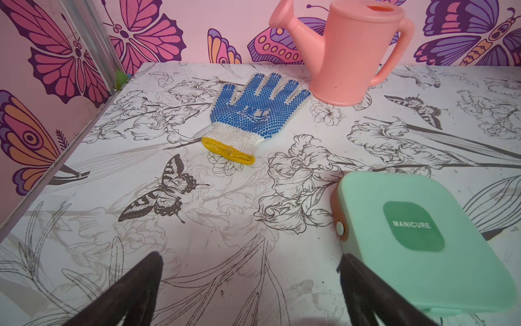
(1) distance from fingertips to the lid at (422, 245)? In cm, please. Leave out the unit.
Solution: 14.4
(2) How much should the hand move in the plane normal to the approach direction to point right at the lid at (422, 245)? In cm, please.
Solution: 13.5 to the right / 3.3 down
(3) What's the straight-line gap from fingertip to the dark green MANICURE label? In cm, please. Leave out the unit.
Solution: 14.7
